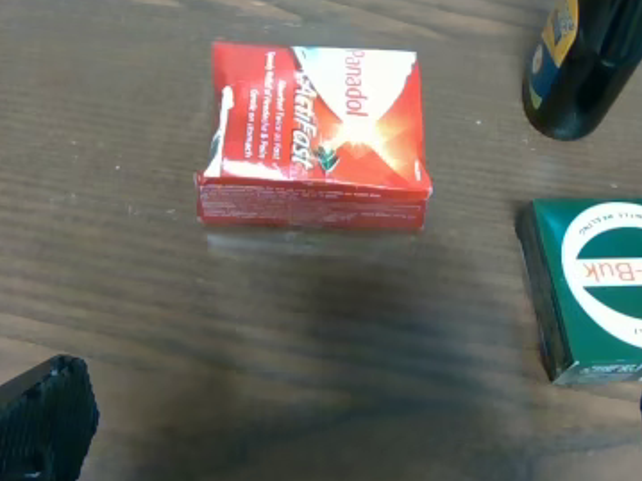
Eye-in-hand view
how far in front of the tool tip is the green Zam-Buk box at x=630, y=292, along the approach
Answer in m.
0.090m
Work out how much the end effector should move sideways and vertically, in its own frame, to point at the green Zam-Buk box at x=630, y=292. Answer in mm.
Right by 95mm; down by 50mm
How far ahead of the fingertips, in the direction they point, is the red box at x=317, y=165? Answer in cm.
11.9cm
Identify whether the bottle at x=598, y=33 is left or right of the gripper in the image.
Right
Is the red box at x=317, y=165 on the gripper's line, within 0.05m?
Yes
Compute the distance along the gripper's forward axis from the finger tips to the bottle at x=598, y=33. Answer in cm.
15.3cm
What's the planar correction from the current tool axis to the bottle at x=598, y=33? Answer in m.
Right by 0.094m; up by 0.025m
